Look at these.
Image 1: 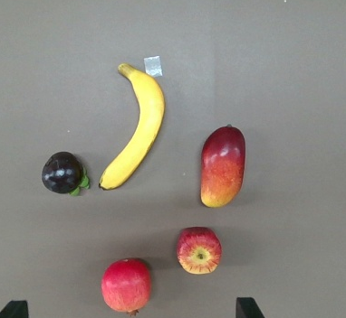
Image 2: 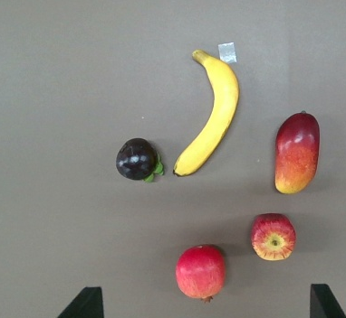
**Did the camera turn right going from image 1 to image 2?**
no

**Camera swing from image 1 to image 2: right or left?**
left

